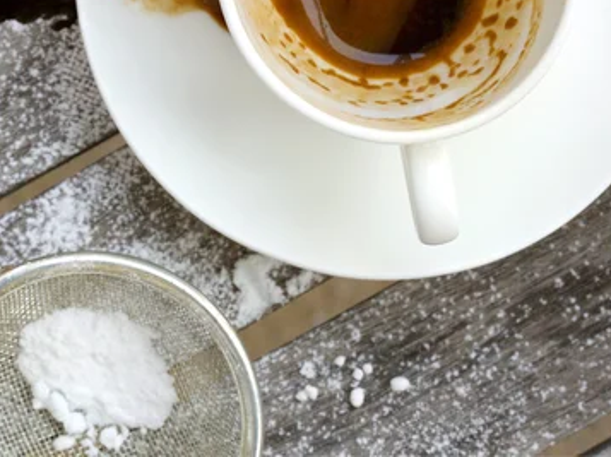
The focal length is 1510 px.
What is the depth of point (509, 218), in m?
0.378
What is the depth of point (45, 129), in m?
0.423
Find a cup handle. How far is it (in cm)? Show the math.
Location: (432, 192)
Endpoints: (421, 144), (440, 243)
Size in pixels = sqrt((440 - 421)^2 + (243 - 144)^2) = 101 px
Physical size ≈ 2.3 cm
Depth = focal length * physical size / size in pixels = 1510 * 2.3 / 101 = 34.4 cm
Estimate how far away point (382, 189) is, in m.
0.383
